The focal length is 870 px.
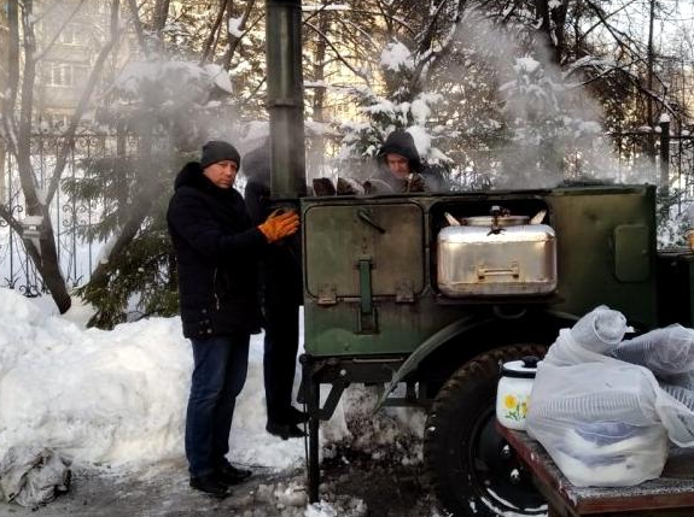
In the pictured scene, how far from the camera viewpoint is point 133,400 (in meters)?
5.47

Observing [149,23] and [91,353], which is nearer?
[91,353]

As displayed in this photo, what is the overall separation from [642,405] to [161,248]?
6.45 metres

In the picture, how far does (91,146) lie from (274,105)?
4.73m

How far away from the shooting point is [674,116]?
10.00 metres

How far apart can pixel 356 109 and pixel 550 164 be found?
2036 mm

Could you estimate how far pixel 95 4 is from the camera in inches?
350

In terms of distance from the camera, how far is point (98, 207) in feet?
35.6

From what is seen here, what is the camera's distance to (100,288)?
7855mm

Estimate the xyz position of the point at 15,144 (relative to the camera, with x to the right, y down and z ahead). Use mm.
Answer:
(-3052, -1062, 8305)

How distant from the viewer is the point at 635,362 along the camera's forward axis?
2213 millimetres

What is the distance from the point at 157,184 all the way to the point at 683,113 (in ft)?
20.5

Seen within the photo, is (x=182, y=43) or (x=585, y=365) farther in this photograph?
(x=182, y=43)

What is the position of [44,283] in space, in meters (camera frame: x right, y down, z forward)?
(-2.99, 0.25, 8.92)

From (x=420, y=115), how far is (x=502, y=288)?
4.39 meters

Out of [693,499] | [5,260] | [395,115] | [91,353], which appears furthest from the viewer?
[5,260]

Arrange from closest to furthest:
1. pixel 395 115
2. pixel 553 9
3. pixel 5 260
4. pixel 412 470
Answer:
pixel 412 470
pixel 395 115
pixel 553 9
pixel 5 260

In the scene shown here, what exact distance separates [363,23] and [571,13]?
2.94 m

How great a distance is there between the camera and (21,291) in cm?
961

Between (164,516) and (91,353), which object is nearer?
(164,516)

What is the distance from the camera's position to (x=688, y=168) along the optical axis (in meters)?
10.3

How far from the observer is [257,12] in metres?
11.9

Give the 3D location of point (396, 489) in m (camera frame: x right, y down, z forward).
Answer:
(0.26, 1.20, 4.54)
